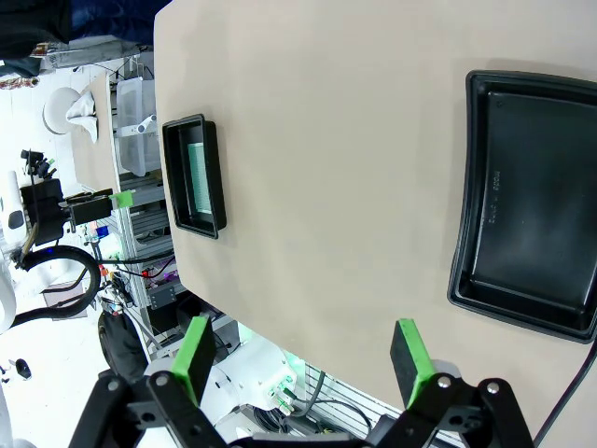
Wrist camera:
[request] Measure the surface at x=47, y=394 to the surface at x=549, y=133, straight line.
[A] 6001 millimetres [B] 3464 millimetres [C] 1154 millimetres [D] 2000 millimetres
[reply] [B]
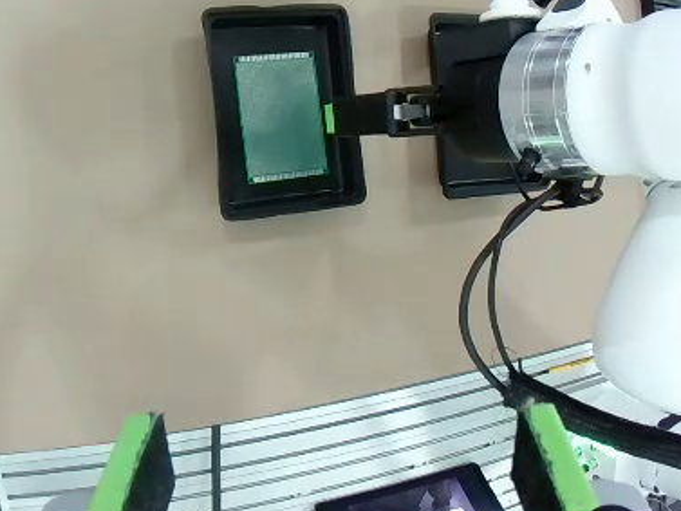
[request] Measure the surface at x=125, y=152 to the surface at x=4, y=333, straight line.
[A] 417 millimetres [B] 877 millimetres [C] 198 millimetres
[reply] [C]
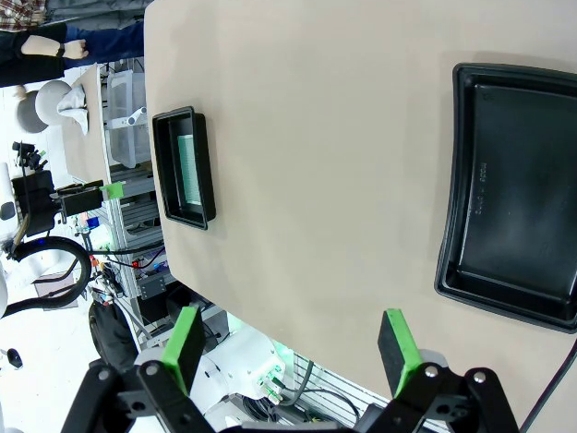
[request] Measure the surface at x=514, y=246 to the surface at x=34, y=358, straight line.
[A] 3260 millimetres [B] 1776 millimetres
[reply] [A]
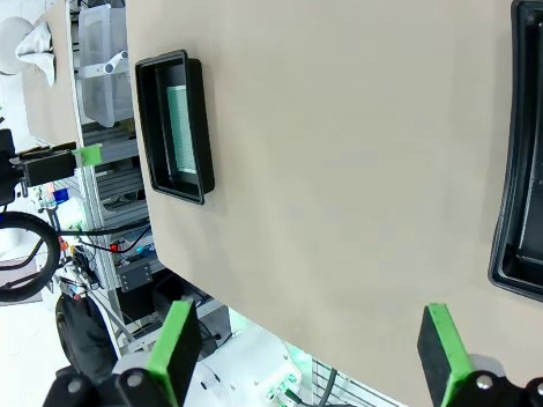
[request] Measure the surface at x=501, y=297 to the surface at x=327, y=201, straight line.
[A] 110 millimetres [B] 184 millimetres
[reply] [B]
